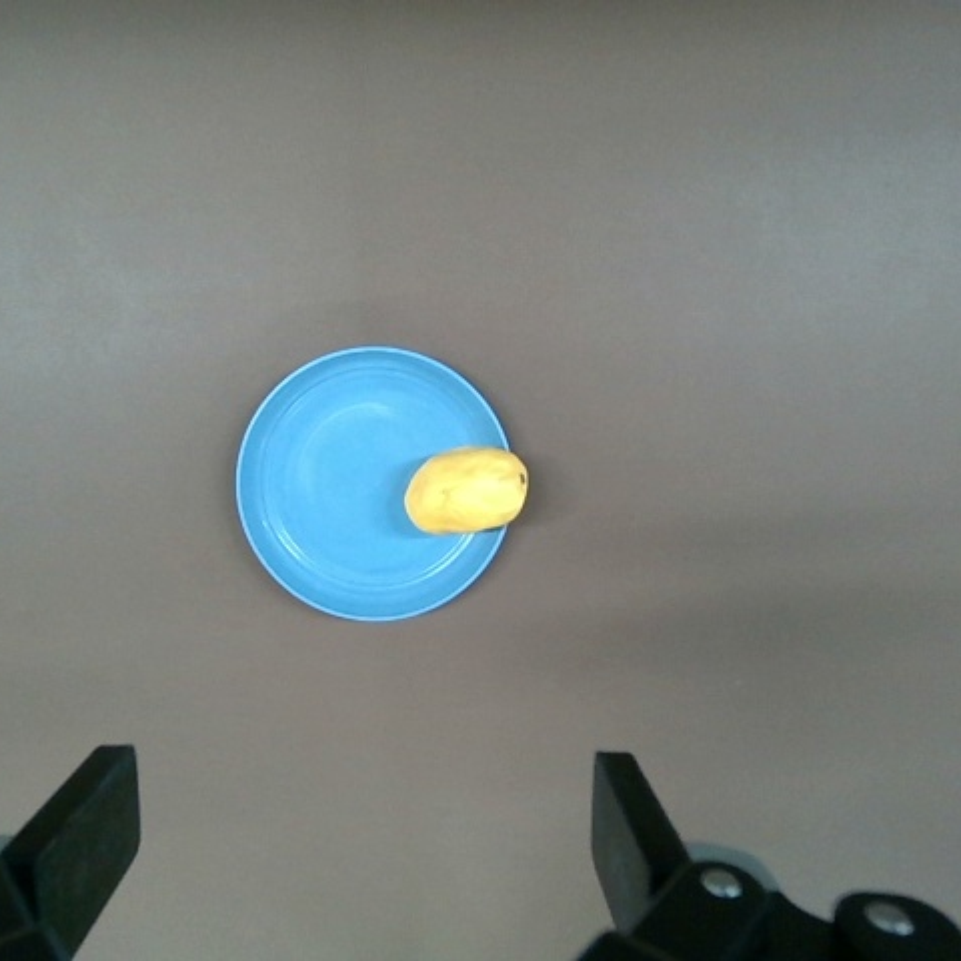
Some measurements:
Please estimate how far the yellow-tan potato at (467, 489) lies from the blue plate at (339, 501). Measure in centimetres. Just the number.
11.2
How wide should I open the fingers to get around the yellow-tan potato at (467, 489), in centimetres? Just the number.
5.9
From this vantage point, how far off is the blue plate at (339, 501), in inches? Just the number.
22.8
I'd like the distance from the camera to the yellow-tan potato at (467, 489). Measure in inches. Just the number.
20.3
